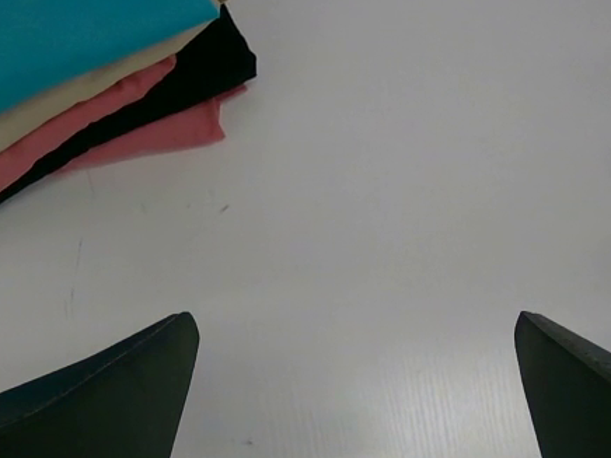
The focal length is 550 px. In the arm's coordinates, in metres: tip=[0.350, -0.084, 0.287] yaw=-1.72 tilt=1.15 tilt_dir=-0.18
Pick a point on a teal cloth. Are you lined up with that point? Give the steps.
Teal cloth: pixel (23, 4)
Spot straight below the gripper: (340, 381)
Offset right in the image ≈ -0.195 m
Offset up in the image ≈ 0.214 m
Image right, in the arm's axes = (cos(yaw), sin(yaw)) = (cos(-1.72), sin(-1.72)) = (-0.149, -0.989)
Image up, in the arm's axes = (-sin(yaw), cos(yaw)) = (0.989, -0.149)
Move = offset right × image right + offset up × image up = -0.195 × (-0.149, -0.989) + 0.214 × (0.989, -0.149) = (0.241, 0.161) m
New position = tip + move = (0.350, -0.084) + (0.241, 0.161) = (0.591, 0.077) m
Distance to move = √(0.241² + 0.161²) = 0.290 m
Lined up (within 0.02 m)? 0.290 ≥ 0.02, so no
